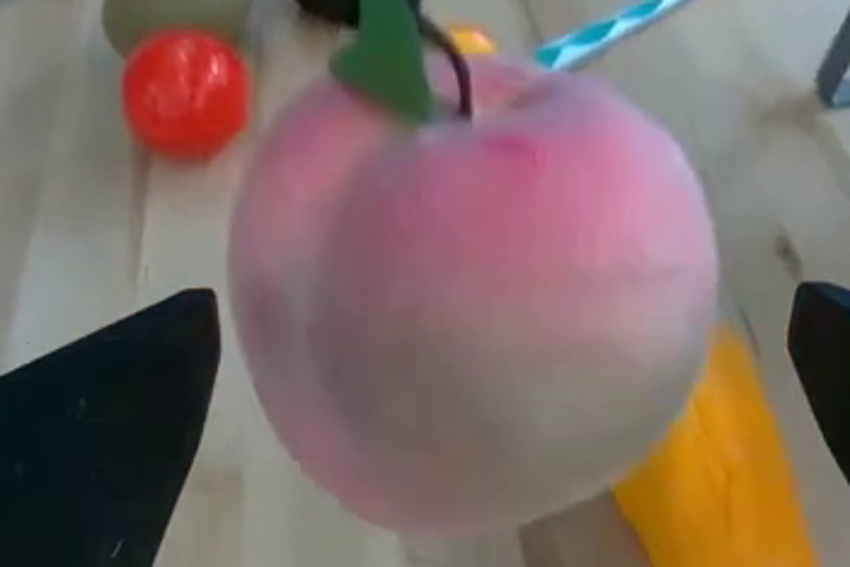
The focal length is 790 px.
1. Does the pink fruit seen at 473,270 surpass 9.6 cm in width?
No
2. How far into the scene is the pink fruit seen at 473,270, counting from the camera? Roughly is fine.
From where the picture was taken, the pink fruit seen at 473,270 is about 4 in away.
